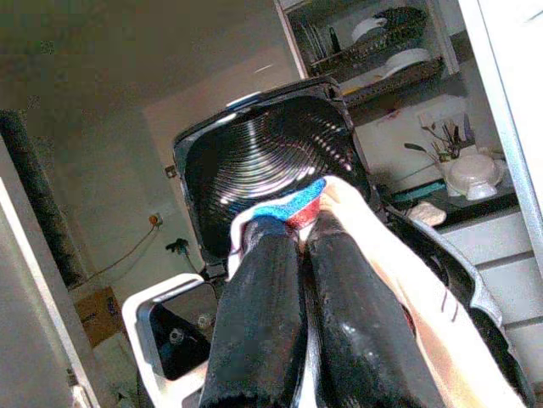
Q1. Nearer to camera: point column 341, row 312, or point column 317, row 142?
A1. point column 341, row 312

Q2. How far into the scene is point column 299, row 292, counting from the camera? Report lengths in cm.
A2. roughly 6.6 centimetres

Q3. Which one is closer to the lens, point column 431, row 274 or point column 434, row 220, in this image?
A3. point column 431, row 274

